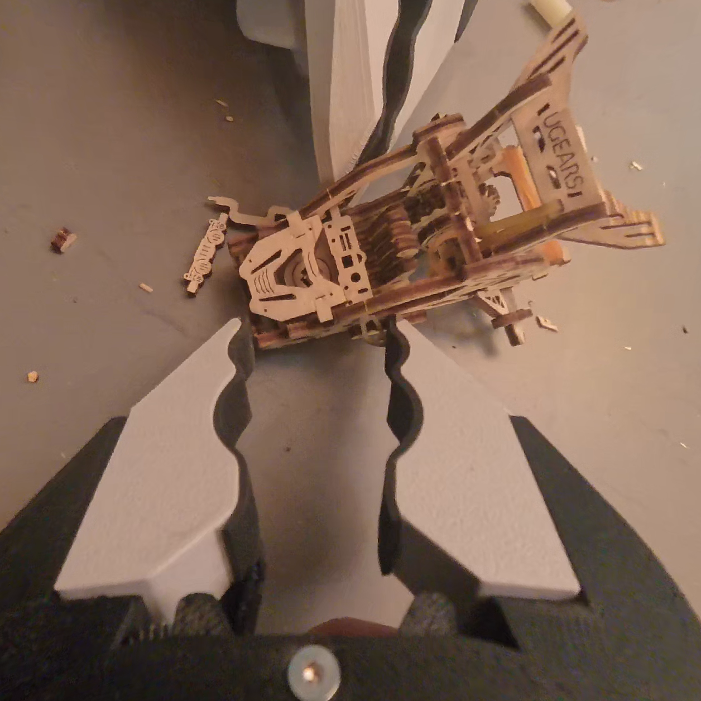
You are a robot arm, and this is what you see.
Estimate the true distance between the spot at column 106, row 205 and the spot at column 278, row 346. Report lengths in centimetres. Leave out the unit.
8.0
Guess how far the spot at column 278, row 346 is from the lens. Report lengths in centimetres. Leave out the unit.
15.8
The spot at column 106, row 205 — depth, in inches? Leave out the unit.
6.2
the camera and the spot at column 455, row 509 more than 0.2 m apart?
No
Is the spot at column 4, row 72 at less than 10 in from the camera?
Yes
